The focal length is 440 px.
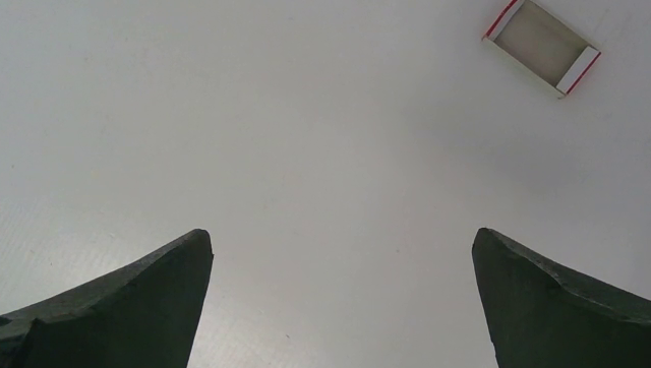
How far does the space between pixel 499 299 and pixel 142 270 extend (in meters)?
0.095

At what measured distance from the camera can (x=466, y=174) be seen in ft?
0.957

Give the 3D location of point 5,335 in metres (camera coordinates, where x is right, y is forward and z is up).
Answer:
(-0.048, 0.067, -0.023)

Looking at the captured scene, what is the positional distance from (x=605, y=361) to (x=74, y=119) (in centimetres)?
34.9

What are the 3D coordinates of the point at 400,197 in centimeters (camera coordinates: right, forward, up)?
(5.1, 29.6, -0.9)

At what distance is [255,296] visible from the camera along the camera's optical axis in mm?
304

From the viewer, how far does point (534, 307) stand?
10.0 cm

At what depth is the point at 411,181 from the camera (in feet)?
0.969

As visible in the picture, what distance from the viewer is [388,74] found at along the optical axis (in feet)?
0.986

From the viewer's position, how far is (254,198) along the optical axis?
0.307m

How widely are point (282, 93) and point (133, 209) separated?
5.28 inches

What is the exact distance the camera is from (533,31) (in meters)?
0.289

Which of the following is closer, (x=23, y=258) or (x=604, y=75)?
(x=604, y=75)

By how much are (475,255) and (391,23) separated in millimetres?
207

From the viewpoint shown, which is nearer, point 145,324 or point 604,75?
point 145,324

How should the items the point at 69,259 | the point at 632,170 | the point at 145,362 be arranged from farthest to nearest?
the point at 69,259 → the point at 632,170 → the point at 145,362

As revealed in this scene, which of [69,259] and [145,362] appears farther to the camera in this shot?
[69,259]

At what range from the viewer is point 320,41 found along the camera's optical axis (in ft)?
1.006

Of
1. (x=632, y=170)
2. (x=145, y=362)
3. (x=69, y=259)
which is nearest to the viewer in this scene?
(x=145, y=362)

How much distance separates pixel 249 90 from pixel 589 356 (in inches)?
10.72

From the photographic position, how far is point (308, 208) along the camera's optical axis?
0.302 m

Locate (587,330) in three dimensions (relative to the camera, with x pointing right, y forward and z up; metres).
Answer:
(0.049, 0.078, -0.027)

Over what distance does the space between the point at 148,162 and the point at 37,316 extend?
25.2cm
